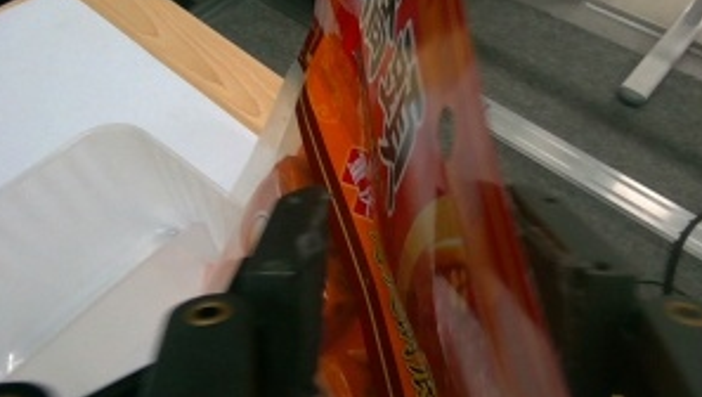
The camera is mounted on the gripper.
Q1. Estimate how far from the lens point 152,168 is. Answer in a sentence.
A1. Measured from the camera, point 152,168 is 28.6 cm away.

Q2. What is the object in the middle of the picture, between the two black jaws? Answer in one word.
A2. Packet

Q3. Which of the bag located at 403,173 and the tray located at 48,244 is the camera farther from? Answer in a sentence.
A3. Looking at the bag located at 403,173 and the tray located at 48,244, the one further back is the tray.

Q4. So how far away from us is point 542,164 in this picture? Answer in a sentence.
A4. The photo places point 542,164 at a depth of 113.6 cm.

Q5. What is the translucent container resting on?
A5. The table

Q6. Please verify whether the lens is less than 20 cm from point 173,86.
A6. no

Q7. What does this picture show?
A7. A black gripper holds a shiny red and orange snack packet beside a translucent plastic container on a table, with a grey floor in the background.

